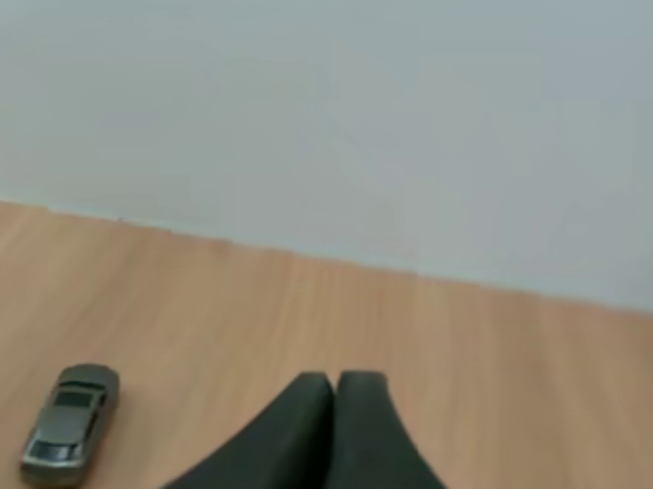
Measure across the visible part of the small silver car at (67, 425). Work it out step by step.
Actual size ≈ 2.6 cm
Edge pixels: (41, 414), (101, 440)
Size in pixels = √((101 - 41)² + (440 - 414)²) = 65 px
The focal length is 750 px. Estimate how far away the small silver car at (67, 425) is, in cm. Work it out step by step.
Depth = focal length × actual size / size in pixels = 750 × 2.6 / 65 = 30.0 cm
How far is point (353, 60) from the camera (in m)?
0.449
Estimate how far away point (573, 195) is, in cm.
48.1
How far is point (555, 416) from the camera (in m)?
0.393
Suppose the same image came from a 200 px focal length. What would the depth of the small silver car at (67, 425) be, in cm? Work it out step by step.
Depth = focal length × actual size / size in pixels = 200 × 2.6 / 65 = 8.0 cm
